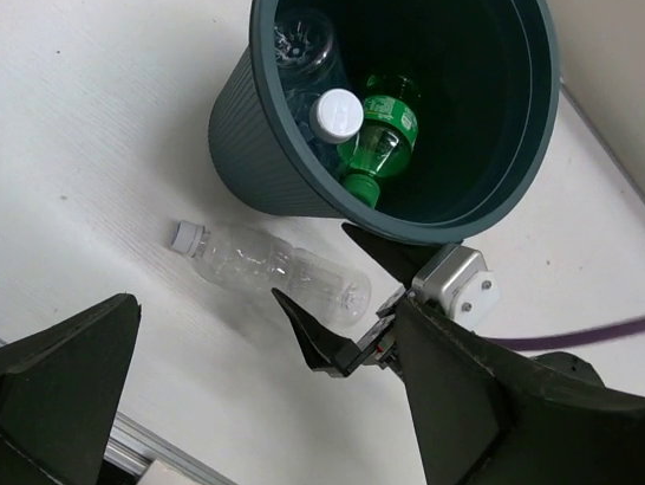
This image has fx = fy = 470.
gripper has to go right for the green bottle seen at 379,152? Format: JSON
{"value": true}

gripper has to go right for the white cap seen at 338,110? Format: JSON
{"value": true}

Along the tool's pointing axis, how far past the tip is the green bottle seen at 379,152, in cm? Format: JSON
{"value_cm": 20.9}

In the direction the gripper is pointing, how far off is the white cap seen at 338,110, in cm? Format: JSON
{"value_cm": 16.6}

